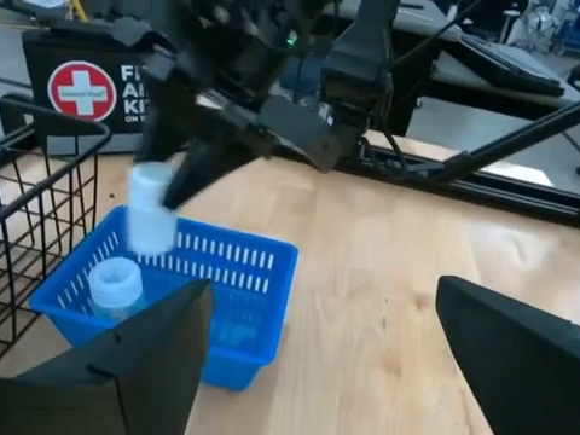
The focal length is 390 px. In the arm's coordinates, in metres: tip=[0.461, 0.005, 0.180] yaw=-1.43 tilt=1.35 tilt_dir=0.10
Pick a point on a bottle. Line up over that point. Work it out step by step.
Bottle: at (149, 209)
Spot straight below the gripper: below the image
Error right in the image ≈ -0.089 m
Error up in the image ≈ 0.131 m
Image right, in the arm's axes = (cos(yaw), sin(yaw)) = (cos(-1.43), sin(-1.43)) = (0.140, -0.990)
Image up, in the arm's axes = (-sin(yaw), cos(yaw)) = (0.990, 0.140)
Move = error right × image right + error up × image up = -0.089 × (0.140, -0.990) + 0.131 × (0.990, 0.140) = (0.117, 0.106) m
Goal = tip + move = (0.461, 0.005) + (0.117, 0.106) = (0.578, 0.111) m
Distance to move = √(0.117² + 0.106²) = 0.158 m
Lined up already (within 0.02 m)? 0.158 ≥ 0.02, so no
